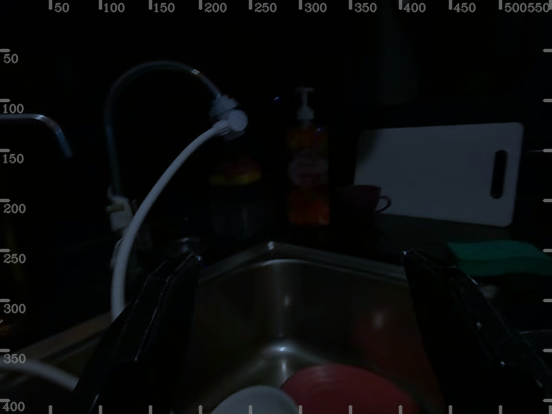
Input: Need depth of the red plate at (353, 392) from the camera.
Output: ~494mm
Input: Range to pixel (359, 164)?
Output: ~792mm
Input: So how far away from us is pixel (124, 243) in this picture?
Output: ~376mm
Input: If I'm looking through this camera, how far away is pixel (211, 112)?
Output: ~492mm
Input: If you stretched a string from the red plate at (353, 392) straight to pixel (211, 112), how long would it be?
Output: ~441mm
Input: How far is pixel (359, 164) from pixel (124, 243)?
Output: ~557mm
